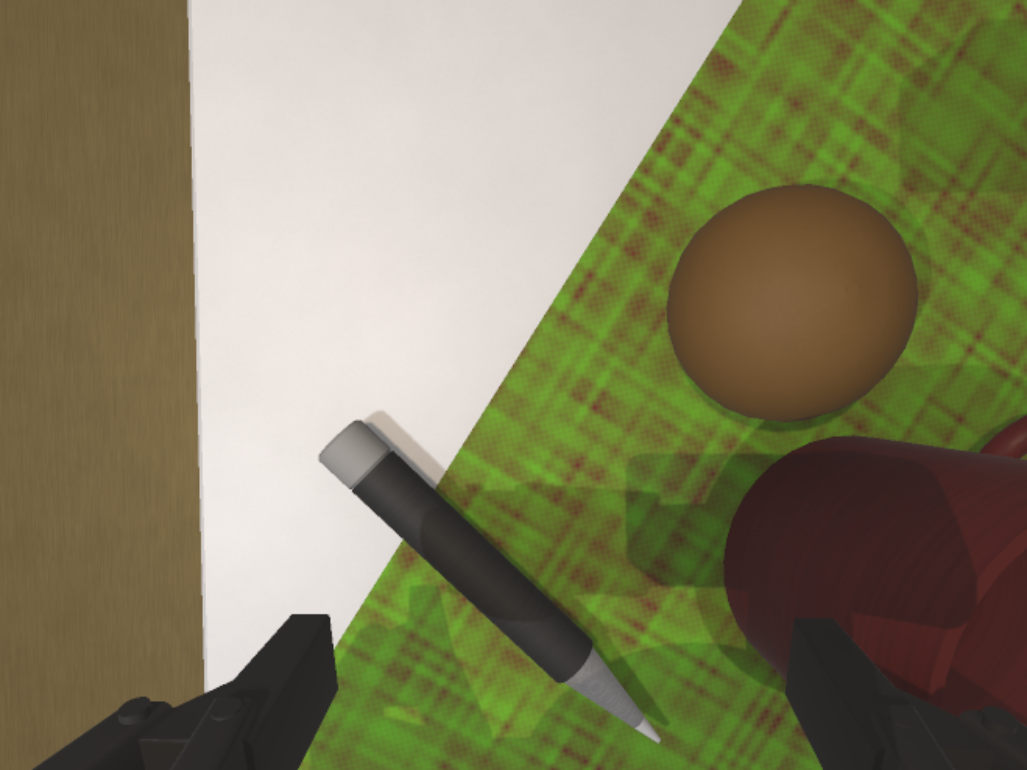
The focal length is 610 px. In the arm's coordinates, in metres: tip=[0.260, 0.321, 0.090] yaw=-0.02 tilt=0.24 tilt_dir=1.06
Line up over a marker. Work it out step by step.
Marker: pixel (476, 568)
Going straight down, the gripper lands at: (532, 552)
Offset right in the image: about -0.019 m
Offset up in the image: about 0.001 m
Image right, in the arm's axes = (cos(yaw), sin(yaw)) = (cos(-0.02), sin(-0.02)) = (1.000, -0.020)
Image up, in the arm's axes = (-sin(yaw), cos(yaw)) = (0.020, 1.000)
Move = offset right * image right + offset up * image up = -0.019 * (1.000, -0.020) + 0.001 * (0.020, 1.000) = (-0.019, 0.001) m
Goal = tip + move = (0.260, 0.321) + (-0.019, 0.001) = (0.241, 0.322) m
Distance to move = sqrt((-0.019)^2 + 0.001^2) = 0.019 m
Lined up before the move (within 0.02 m)? 0.019 < 0.02, so yes
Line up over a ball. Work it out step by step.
Ball: pixel (792, 303)
Going straight down, the gripper lands at: (532, 552)
Offset right in the image: about 0.058 m
Offset up in the image: about 0.077 m
Image right, in the arm's axes = (cos(yaw), sin(yaw)) = (cos(-0.02), sin(-0.02)) = (1.000, -0.020)
Image up, in the arm's axes = (-sin(yaw), cos(yaw)) = (0.020, 1.000)
Move = offset right * image right + offset up * image up = 0.058 * (1.000, -0.020) + 0.077 * (0.020, 1.000) = (0.060, 0.076) m
Goal = tip + move = (0.260, 0.321) + (0.060, 0.076) = (0.320, 0.397) m
Distance to move = sqrt(0.060^2 + 0.076^2) = 0.097 m
Lined up before the move (within 0.02 m)? 0.097 >= 0.02, so no
